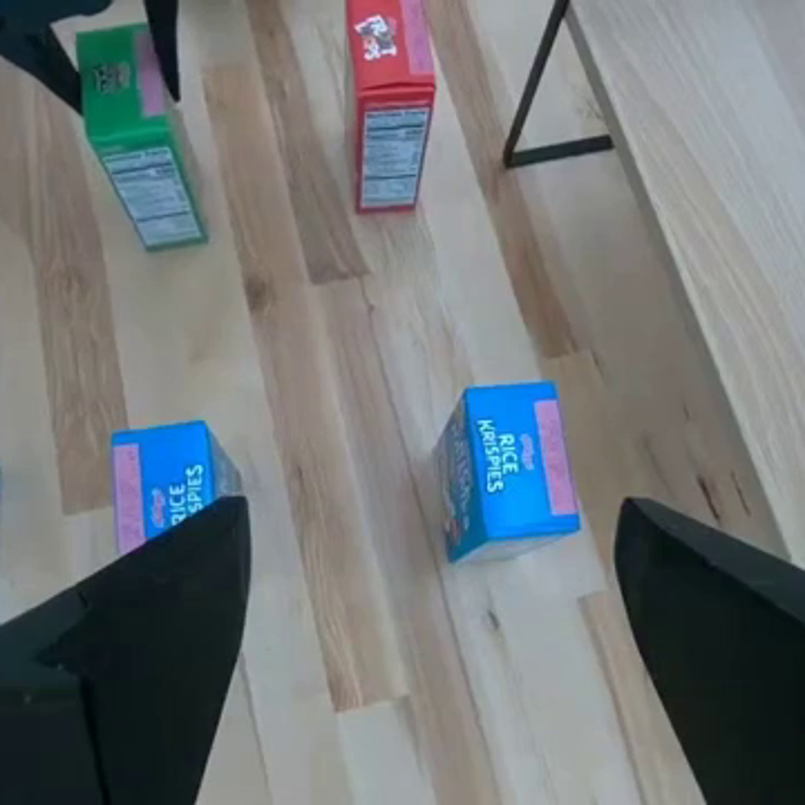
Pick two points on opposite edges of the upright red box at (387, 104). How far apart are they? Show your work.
Physical size: about 4.3 cm
Endpoints: (355, 106), (433, 103)
Apparent size = sqrt((433 - 355)^2 + (106 - 103)^2) = 78 px
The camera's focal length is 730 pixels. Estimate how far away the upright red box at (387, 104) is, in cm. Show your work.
Depth = focal length * physical size / apparent size = 730 * 4.3 / 78 = 40.2 cm
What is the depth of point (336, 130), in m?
0.522
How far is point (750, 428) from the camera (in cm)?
31.1
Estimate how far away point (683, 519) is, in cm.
9.6
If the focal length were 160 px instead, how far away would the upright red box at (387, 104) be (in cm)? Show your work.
Depth = focal length * physical size / apparent size = 160 * 4.3 / 78 = 8.8 cm
